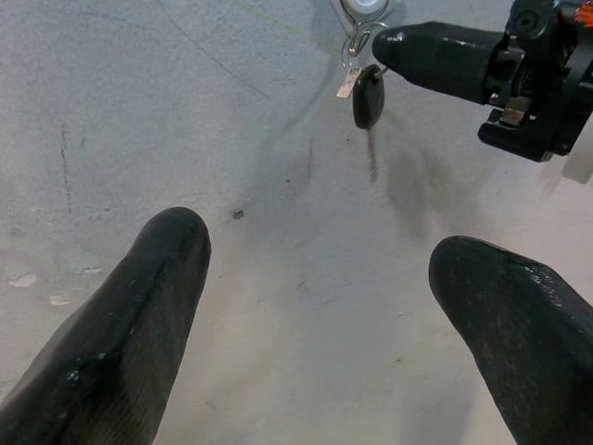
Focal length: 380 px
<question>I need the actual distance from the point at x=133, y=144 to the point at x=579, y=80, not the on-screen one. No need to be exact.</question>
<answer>23 centimetres</answer>
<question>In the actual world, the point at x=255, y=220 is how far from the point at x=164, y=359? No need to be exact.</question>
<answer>20 centimetres</answer>
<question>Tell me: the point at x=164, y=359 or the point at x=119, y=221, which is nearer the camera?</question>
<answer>the point at x=164, y=359</answer>
